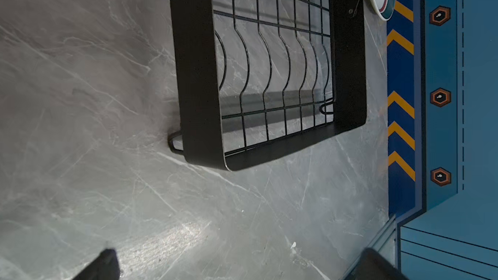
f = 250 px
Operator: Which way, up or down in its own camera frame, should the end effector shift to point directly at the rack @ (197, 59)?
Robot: The answer is up.
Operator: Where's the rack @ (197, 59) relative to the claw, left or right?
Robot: left
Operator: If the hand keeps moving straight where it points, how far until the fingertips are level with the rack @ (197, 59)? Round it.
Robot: Still 11 centimetres.
